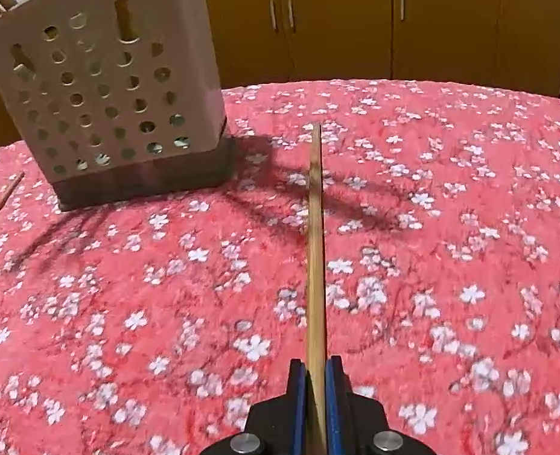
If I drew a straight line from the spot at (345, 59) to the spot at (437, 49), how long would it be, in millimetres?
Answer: 350mm.
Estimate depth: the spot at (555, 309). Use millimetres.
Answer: 128mm.
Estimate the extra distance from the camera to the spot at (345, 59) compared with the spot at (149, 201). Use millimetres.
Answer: 1030mm.
